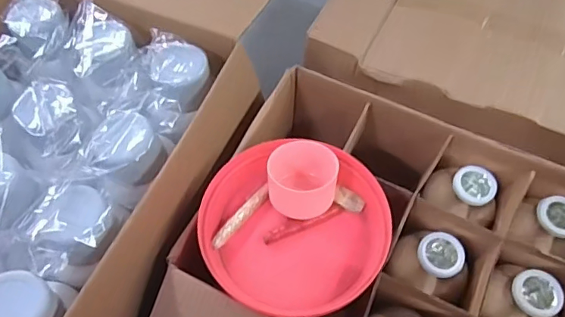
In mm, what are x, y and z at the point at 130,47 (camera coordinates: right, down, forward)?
(-229, -168, 745)

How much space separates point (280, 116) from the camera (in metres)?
0.795

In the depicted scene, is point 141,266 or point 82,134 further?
point 82,134

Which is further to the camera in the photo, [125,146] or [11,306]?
[125,146]

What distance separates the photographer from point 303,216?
623 millimetres

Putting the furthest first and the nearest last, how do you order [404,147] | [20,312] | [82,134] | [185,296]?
[404,147] → [82,134] → [185,296] → [20,312]

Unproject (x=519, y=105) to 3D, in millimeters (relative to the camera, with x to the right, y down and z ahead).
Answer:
(358, -80, 745)

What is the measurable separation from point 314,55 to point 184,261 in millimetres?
402

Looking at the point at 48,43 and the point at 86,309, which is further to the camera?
the point at 48,43

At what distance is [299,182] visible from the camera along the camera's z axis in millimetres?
664

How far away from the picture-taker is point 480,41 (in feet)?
2.668

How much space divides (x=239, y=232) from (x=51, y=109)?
31.5cm

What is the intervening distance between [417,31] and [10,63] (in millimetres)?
642

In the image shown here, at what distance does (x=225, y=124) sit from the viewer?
728 millimetres

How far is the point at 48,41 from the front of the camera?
0.739m

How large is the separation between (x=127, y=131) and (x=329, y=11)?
0.395 meters

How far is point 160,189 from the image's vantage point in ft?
2.034

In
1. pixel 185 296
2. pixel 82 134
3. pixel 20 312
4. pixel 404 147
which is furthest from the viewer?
pixel 404 147

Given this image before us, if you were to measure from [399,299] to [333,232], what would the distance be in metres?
0.124

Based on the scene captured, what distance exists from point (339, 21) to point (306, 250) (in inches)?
15.84

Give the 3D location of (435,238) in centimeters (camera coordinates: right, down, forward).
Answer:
(19.8, 10.4, 63.4)

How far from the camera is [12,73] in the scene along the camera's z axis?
73.5cm

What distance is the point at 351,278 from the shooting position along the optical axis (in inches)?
23.61
